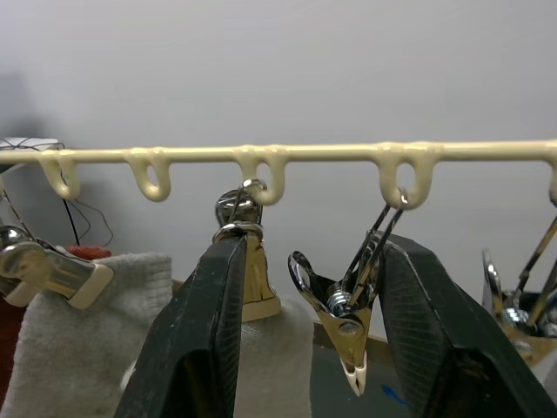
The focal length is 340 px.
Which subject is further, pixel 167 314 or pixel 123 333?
pixel 123 333

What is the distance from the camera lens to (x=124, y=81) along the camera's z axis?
81.9 cm

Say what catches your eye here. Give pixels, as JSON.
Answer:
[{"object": "grey sock", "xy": [79, 349]}, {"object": "bar", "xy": [331, 152]}, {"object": "bare metal clip", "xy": [344, 318]}]

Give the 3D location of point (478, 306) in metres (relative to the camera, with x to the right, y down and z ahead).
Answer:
(0.039, 0.020, 0.067)

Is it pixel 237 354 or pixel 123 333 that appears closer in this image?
pixel 237 354

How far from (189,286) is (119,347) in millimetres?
74

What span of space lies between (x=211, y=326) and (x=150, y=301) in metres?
0.075

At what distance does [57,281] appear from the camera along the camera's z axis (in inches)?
4.46

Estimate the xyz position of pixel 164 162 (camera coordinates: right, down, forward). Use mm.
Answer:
(-42, -16, 124)

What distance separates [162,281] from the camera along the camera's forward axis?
0.425ft

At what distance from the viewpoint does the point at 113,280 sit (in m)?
0.120

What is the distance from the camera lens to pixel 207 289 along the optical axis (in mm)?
70

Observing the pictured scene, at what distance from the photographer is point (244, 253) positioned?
9.5cm

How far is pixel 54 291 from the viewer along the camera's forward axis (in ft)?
0.377

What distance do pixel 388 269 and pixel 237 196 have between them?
0.051 m

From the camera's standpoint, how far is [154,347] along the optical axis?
0.061 meters
